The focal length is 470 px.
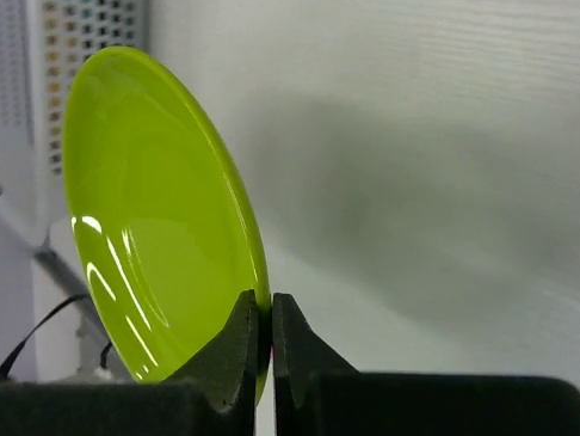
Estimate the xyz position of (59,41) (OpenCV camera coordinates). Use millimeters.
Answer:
(-160, -122, 319)

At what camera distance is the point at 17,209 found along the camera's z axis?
0.40 metres

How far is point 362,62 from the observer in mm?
246

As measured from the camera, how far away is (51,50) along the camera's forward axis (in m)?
0.31

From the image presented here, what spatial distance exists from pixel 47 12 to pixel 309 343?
12.25 inches

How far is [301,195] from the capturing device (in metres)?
0.29

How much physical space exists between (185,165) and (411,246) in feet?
0.40

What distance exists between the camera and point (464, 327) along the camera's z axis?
222mm

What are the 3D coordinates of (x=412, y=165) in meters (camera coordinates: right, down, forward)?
(0.059, -0.025, 0.232)

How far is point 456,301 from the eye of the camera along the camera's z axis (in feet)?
0.73

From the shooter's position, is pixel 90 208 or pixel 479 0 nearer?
pixel 479 0

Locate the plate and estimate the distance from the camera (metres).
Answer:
[149, 227], 0.213 metres

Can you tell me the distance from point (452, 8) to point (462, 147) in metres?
0.06

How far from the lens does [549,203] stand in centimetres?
19.1

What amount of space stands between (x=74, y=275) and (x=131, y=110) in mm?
496

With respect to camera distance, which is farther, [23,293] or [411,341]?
[23,293]

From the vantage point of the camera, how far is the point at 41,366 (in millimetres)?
757

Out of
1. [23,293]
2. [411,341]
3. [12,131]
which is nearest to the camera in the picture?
[411,341]
